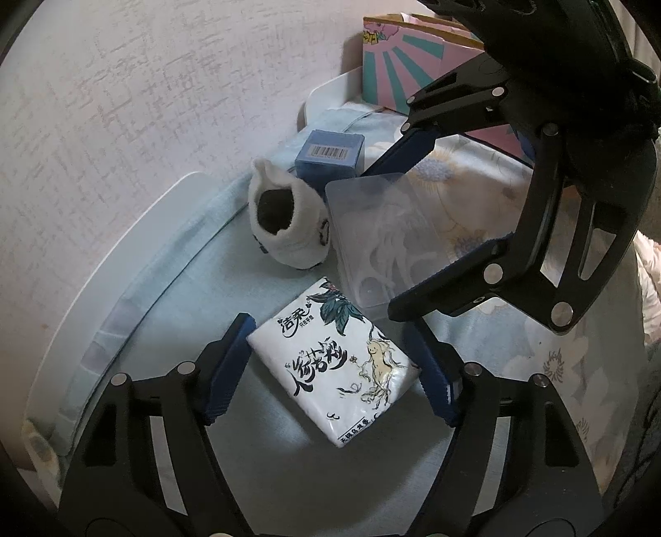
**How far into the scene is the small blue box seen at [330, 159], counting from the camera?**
14.8 cm

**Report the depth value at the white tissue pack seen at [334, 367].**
9.4 cm

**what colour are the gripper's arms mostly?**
they're mostly black.

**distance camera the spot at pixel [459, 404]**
6.3 cm

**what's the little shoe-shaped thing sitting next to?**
it's next to a small box with a barcode label and a clear plastic case.

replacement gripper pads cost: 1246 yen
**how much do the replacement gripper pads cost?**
they cost 1246 yen.

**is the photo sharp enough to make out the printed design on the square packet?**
yes, the printing on the packet is fairly clear, with writing, leaves and an animal-like figure visible.

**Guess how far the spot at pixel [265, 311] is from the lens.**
12.2 cm

